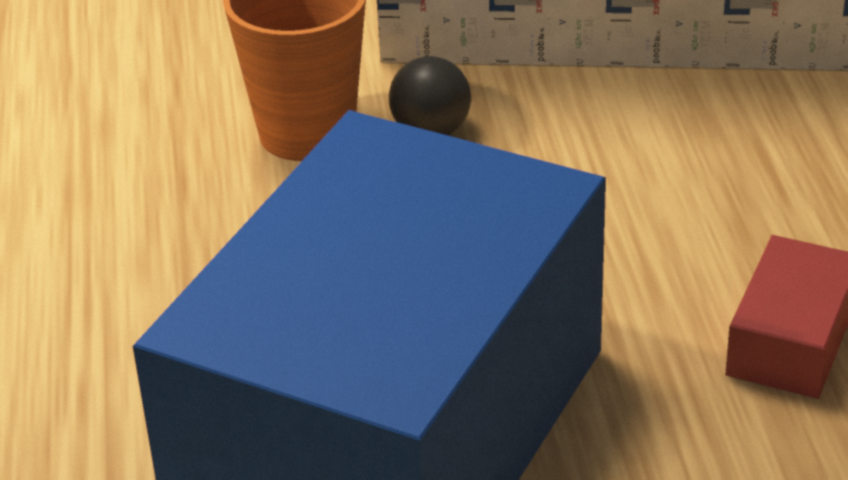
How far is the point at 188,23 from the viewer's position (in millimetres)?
1018

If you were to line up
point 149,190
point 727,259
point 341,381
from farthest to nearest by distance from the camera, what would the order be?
point 149,190, point 727,259, point 341,381

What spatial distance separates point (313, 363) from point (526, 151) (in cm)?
27.9

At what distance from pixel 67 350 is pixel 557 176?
226 mm

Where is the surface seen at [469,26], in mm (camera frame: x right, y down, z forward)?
(23, -107, 963)

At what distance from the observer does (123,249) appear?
868 mm

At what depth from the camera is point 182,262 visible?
0.86 meters

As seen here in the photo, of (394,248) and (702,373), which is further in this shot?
(702,373)

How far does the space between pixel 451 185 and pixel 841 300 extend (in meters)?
0.17

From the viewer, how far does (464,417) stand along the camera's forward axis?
669 mm

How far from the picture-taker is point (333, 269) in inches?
27.79

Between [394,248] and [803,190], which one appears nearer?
[394,248]

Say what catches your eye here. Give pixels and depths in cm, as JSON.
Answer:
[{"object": "ball", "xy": [430, 95], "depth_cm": 89.9}, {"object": "box", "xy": [383, 318], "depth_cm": 68.3}]

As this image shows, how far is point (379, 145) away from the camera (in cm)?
76.7

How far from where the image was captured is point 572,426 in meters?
0.77

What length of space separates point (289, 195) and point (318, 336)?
0.09 metres

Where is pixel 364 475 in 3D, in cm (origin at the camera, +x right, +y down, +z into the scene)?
(-2.0, 8.1, 65.9)

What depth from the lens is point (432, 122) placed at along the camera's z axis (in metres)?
0.90
